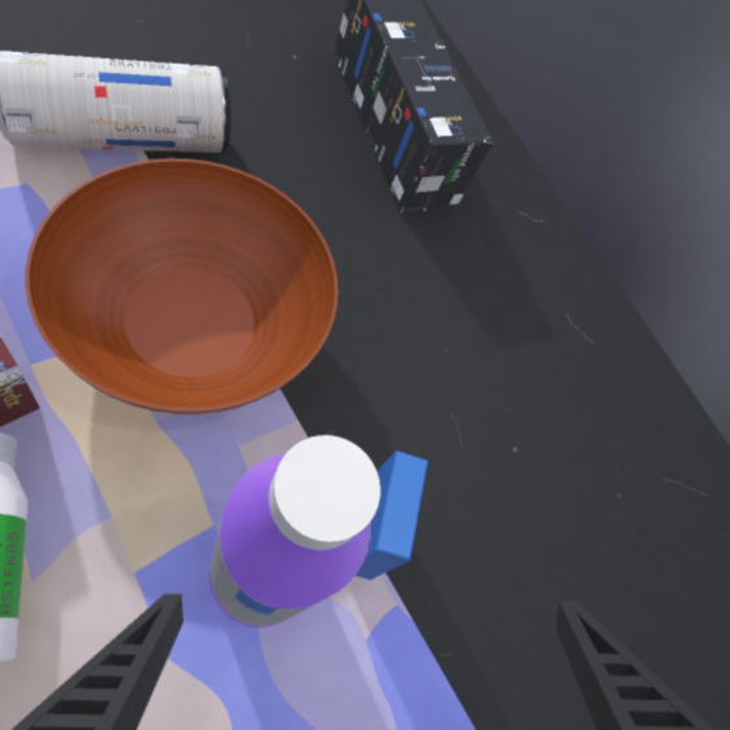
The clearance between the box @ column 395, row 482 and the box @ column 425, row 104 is 8 inches.
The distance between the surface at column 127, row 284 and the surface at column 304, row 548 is 9 inches.
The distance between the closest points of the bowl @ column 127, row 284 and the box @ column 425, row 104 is 4 inches.
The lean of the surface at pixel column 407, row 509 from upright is 90°.
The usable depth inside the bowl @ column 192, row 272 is 2 inches.
